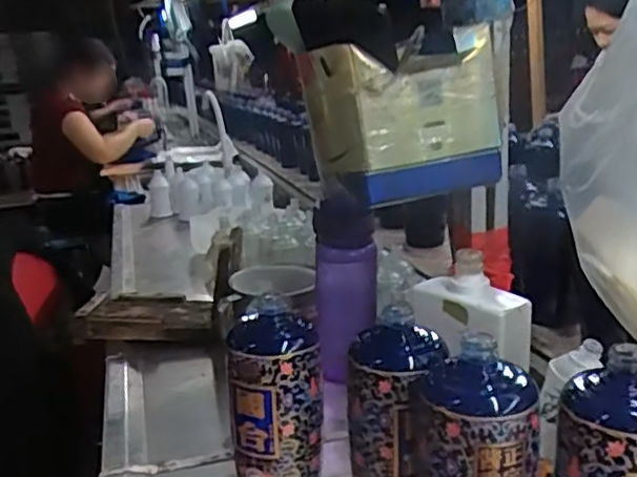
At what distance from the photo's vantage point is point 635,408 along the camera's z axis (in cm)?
43.4

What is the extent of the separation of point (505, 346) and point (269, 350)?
201 mm

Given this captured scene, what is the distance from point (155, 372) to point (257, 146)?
1.94m

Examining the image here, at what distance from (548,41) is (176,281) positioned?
143.0 cm

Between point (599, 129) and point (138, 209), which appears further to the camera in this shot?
point (138, 209)

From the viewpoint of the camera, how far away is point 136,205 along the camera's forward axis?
6.499 feet

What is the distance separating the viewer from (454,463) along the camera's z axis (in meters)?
0.46

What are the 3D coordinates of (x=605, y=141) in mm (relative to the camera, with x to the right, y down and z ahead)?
(195, -66, 457)

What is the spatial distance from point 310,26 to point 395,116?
10.4 cm

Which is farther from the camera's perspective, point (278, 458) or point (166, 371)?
point (166, 371)

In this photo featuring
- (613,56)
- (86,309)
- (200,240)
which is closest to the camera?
(613,56)

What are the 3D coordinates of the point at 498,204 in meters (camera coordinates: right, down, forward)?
(0.175, -0.033, 0.654)

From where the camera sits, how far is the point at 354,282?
0.82m

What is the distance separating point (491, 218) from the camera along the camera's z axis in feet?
2.17

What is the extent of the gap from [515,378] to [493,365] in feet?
0.06

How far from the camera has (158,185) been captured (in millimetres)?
1864

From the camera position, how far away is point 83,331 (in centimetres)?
98.4

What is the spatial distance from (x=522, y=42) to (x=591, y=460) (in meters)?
1.76

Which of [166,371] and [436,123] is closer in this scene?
[436,123]

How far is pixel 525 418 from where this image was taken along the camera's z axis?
448 mm

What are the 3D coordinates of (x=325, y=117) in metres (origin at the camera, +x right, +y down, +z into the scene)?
(0.006, -0.107, 0.593)

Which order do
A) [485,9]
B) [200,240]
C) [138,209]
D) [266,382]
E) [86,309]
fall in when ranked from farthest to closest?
[138,209], [200,240], [86,309], [485,9], [266,382]

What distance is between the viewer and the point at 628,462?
1.382 feet
